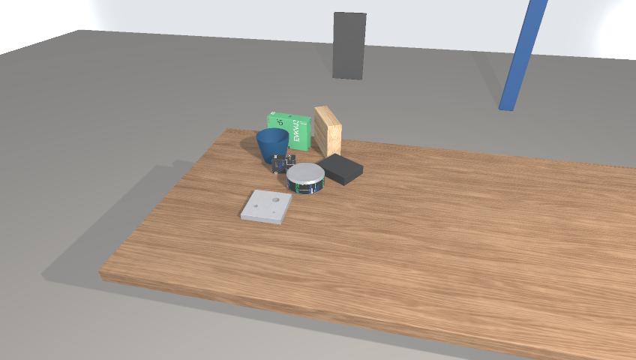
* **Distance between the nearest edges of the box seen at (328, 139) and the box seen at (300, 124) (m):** 0.018
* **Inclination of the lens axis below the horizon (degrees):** 34
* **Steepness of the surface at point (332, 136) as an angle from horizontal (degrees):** 90
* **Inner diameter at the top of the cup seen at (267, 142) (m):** 0.076
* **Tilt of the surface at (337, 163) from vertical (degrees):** 90
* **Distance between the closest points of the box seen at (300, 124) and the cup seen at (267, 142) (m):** 0.022
